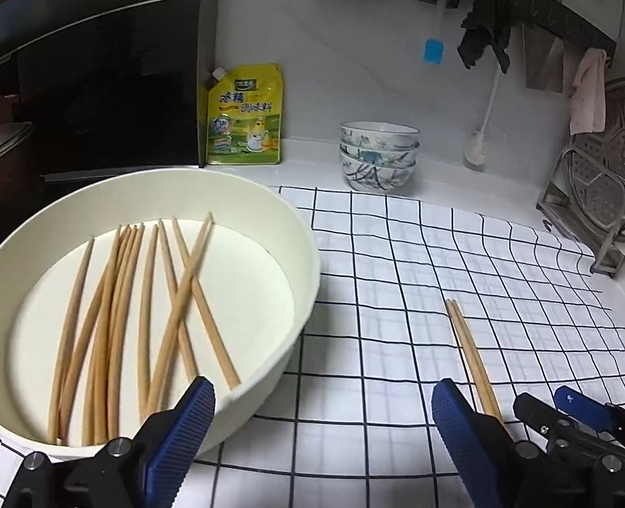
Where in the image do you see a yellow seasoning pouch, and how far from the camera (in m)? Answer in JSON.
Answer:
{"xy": [244, 117], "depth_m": 0.513}

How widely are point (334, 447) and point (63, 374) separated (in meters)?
0.198

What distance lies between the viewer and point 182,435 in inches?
3.12

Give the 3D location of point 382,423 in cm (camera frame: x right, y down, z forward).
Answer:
(4.8, 11.7, 20.4)

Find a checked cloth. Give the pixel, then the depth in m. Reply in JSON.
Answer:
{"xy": [378, 267], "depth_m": 0.347}

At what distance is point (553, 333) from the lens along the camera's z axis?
29.0 cm

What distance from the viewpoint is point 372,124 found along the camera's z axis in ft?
1.645

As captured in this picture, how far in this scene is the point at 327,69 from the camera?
48.8 centimetres

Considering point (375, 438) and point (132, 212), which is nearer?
point (375, 438)

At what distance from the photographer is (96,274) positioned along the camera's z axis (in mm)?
262

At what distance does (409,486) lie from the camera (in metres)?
0.165

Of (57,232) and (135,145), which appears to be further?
(135,145)

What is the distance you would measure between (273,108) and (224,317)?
15.69 inches

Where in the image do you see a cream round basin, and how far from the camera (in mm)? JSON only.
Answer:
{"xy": [309, 256], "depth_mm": 226}

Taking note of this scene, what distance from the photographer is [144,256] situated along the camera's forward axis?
0.288 meters

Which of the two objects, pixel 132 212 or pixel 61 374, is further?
pixel 132 212

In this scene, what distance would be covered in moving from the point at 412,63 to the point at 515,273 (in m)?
0.372

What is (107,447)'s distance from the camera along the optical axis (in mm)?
64

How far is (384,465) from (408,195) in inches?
16.47

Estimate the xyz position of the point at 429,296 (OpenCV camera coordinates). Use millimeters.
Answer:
(118, 41, 317)
